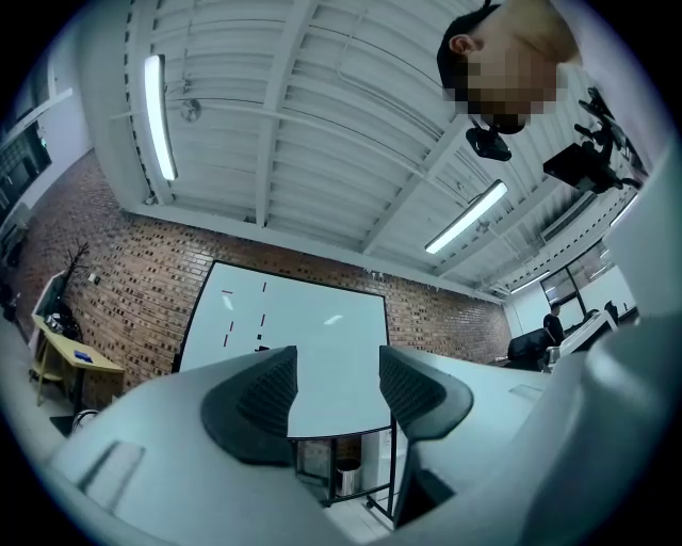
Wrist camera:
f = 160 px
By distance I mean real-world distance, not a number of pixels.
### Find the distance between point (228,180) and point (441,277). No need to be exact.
~4.0 meters.

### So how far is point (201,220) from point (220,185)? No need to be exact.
~0.5 meters.

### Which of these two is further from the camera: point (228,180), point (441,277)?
Point (441,277).

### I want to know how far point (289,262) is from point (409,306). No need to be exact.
~1.8 meters.

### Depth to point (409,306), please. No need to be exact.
~2.3 meters.

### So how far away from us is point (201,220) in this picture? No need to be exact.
~1.6 meters.

